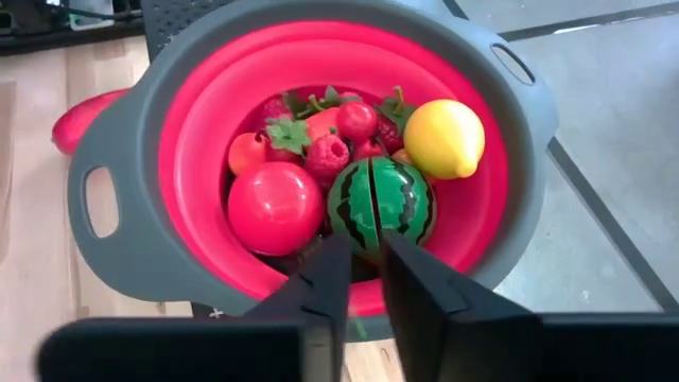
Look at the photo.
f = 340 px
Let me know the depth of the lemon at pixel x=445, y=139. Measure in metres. 0.182 m, roughly.
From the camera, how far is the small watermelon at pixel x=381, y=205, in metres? It's about 0.169 m away.
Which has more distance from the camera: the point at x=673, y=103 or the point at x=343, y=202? The point at x=673, y=103, it's more distant.
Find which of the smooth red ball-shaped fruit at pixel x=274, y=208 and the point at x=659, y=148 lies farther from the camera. The point at x=659, y=148 is the farther one.
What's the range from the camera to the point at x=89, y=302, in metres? Close to 0.314 m.
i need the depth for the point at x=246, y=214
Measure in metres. Approximately 0.183 m.
